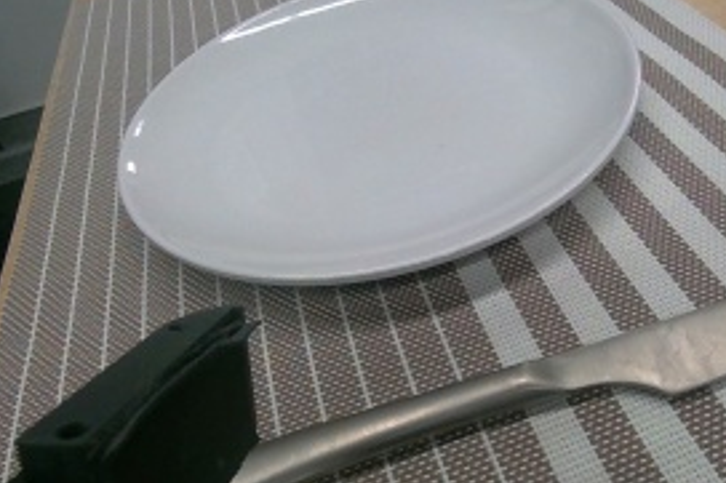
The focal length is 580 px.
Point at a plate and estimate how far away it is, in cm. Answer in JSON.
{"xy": [391, 121], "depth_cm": 23.2}
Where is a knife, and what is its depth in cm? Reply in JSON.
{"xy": [676, 353], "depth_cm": 15.2}
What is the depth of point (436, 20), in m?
0.28
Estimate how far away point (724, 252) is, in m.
0.17
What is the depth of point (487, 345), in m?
0.16
